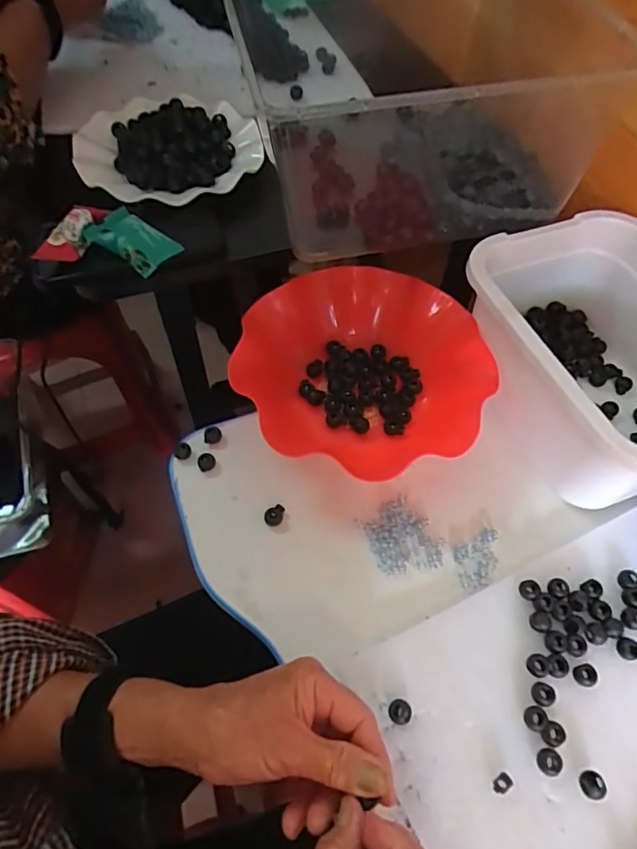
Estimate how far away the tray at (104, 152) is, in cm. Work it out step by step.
Edge pixels: (72, 159), (264, 148)
Physical size ≈ 20.0 cm
Size in the image = √((264 - 72)² + (159 - 148)²) = 192 px
Focal length ≈ 520 px
Distance from the camera = focal length · physical size / size in the image = 520 · 20.0 / 192 = 54.2 cm
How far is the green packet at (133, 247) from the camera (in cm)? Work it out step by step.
Edge pixels: (89, 224), (157, 269)
Physical size ≈ 7.0 cm
Size in the image = √((157 - 89)² + (269 - 224)²) = 82 px
Distance from the camera = focal length · physical size / size in the image = 520 · 7.0 / 82 = 44.4 cm
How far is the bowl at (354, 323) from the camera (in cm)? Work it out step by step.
Edge pixels: (228, 373), (499, 373)
Physical size ≈ 25.2 cm
Size in the image = 499 - 228 = 271 px
Distance from the camera = focal length · physical size / size in the image = 520 · 25.2 / 271 = 48.4 cm
